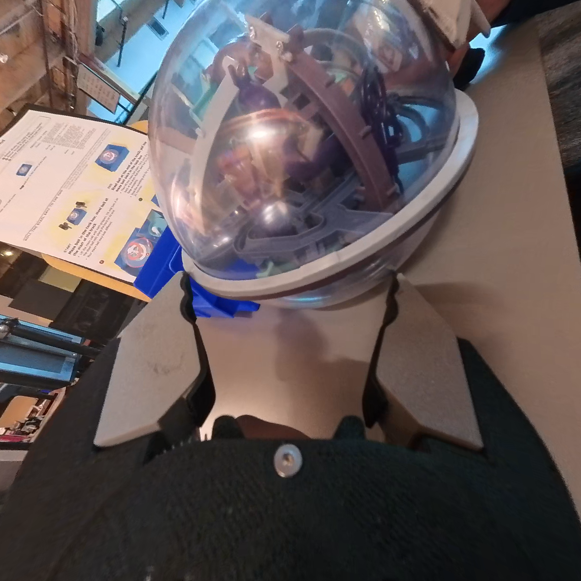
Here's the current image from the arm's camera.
- Need depth of the surface at column 567, row 395 from the camera.
- roughly 0.086 m
- Give me the range from the camera to the table at column 471, row 220.
- roughly 0.142 m
- which one is more distant the small steel ball at column 273, row 212 or the surface at column 513, row 65
- the surface at column 513, row 65
